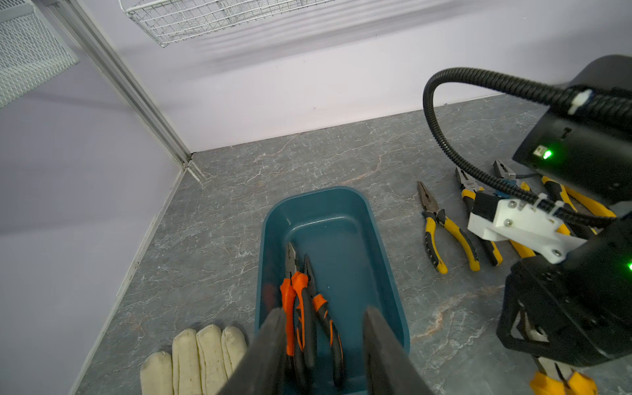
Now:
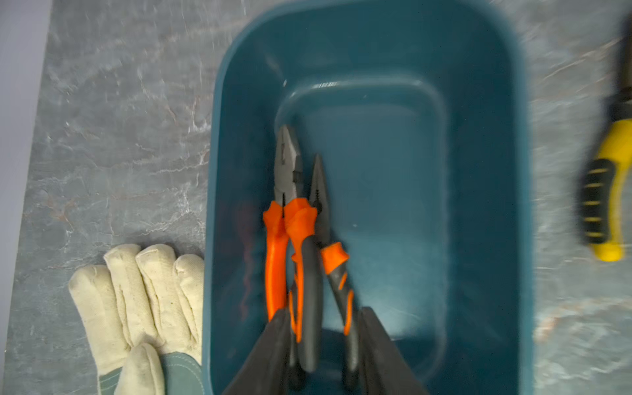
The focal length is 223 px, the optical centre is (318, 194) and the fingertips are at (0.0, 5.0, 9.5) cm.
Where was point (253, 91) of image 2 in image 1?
[275, 228]
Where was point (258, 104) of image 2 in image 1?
[276, 236]
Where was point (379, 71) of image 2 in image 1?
[329, 215]
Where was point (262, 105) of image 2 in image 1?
[278, 236]
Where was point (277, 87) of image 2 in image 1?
[286, 227]
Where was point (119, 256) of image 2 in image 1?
[186, 334]
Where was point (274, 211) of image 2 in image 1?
[285, 283]
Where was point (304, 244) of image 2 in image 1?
[303, 292]
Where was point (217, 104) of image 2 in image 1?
[263, 237]
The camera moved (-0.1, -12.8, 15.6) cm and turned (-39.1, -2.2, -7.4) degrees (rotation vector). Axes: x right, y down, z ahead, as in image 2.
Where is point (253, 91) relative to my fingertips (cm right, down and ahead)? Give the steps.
Match in image 1: (275, 228)
Lens distortion: small, but non-square pixels can throw off triangulation
Depth by eye ~ 15.6 cm
Right of the camera ~ -4.6 cm
Down from the camera ~ -6.8 cm
From the fingertips = (right, down, depth) - fingertips = (-4.6, -6.8, 15.6) - (0.0, 5.0, 9.5) = (-4.6, -11.8, 6.1) cm
Between the fingers? no
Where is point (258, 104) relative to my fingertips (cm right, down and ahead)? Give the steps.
Match in image 1: (276, 236)
Lens distortion: small, but non-square pixels can throw off triangulation
Depth by eye ~ 16.5 cm
Right of the camera ~ -4.5 cm
Down from the camera ~ -6.2 cm
From the fingertips = (right, down, depth) - fingertips = (-4.5, -6.2, 16.5) - (0.0, 5.0, 9.5) = (-4.5, -11.2, 7.0) cm
Between the fingers? no
